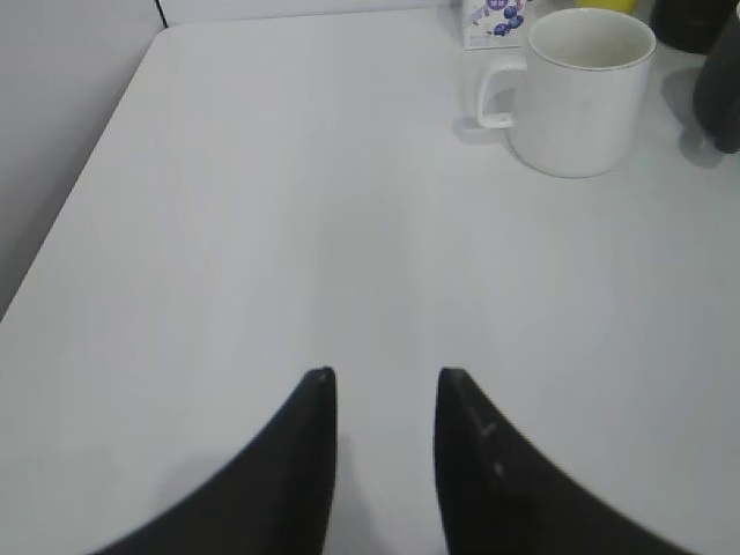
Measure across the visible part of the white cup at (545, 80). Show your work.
Physical span: about 10.4 cm
Opposite edges: (492, 64), (638, 110)
Span in pixels = sqrt((638 - 492)^2 + (110 - 64)^2) = 153 px
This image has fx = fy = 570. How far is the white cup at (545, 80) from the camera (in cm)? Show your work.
Depth = focal length * physical span / span in pixels = 570 * 10.4 / 153 = 38.7 cm
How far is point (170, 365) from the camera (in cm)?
33.2
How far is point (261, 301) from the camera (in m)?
0.359
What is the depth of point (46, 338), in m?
0.352
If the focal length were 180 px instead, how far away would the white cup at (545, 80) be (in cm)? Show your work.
Depth = focal length * physical span / span in pixels = 180 * 10.4 / 153 = 12.2 cm
